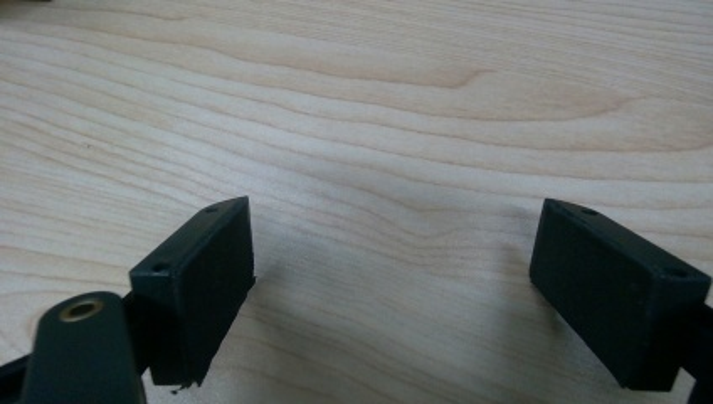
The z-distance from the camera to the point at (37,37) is 16.3 centimetres.
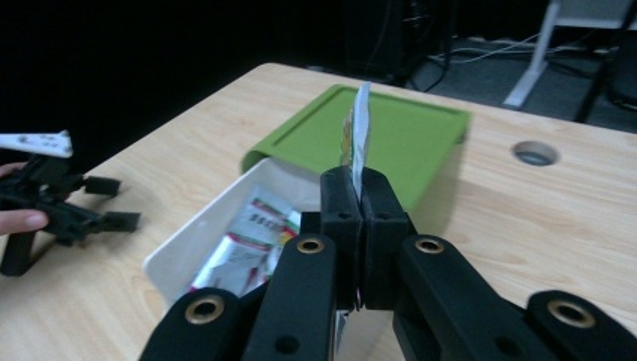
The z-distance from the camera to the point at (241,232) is 25.6 centimetres.
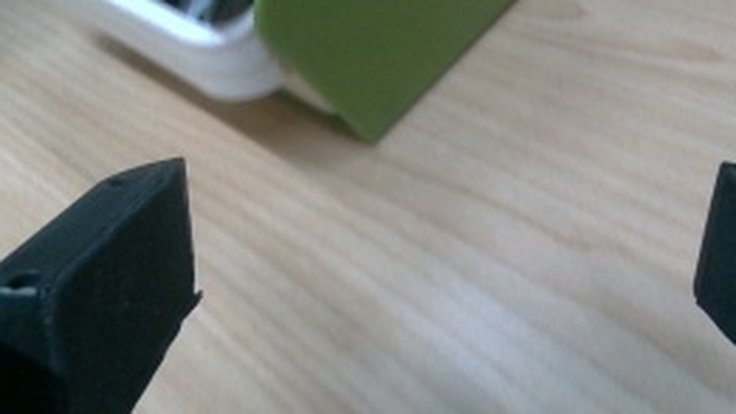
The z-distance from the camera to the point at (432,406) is 14.5 centimetres.
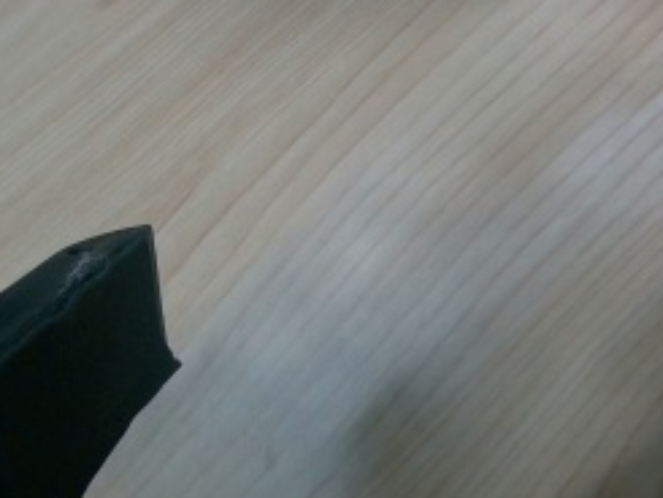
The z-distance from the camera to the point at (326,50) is 16.6 centimetres.
